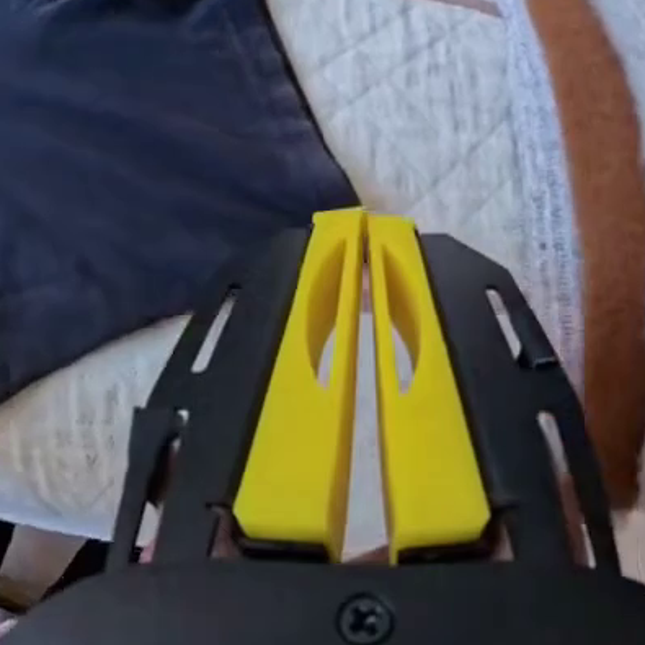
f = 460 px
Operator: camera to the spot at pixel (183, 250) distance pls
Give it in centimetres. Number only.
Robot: 20.4
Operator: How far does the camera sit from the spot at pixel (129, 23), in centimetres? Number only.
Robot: 19.7
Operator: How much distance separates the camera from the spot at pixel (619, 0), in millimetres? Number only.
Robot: 123
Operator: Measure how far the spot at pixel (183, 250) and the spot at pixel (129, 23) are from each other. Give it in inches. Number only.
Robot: 5.0
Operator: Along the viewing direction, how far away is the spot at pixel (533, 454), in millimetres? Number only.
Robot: 66
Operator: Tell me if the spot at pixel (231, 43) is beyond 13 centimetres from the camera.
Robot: yes
